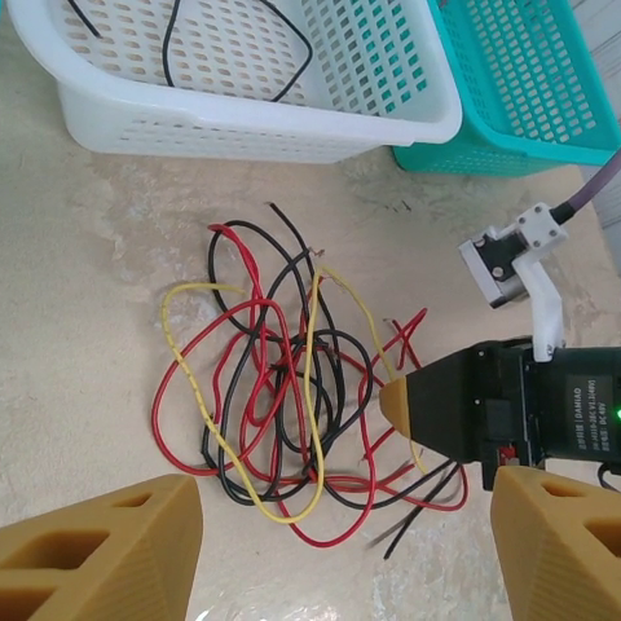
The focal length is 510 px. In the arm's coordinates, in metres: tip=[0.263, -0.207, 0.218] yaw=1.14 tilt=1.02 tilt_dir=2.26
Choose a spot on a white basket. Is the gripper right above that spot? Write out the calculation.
White basket: pixel (375, 87)
Going straight down, the gripper lands at: (99, 510)
Gap right in the picture ≈ 0.123 m
Gap up in the picture ≈ 0.297 m
Picture right, in the arm's axes = (cos(yaw), sin(yaw)) = (cos(1.14), sin(1.14)) = (0.418, 0.909)
Picture up, in the arm's axes = (-sin(yaw), cos(yaw)) = (-0.909, 0.418)
Move = gap right × picture right + gap up × picture up = 0.123 × (0.418, 0.909) + 0.297 × (-0.909, 0.418) = (-0.219, 0.236) m
Goal = tip + move = (0.263, -0.207) + (-0.219, 0.236) = (0.044, 0.029) m
Length of the move = √((-0.219)² + 0.236²) = 0.322 m
Lined up (within 0.02 m)? 0.322 ≥ 0.02, so no
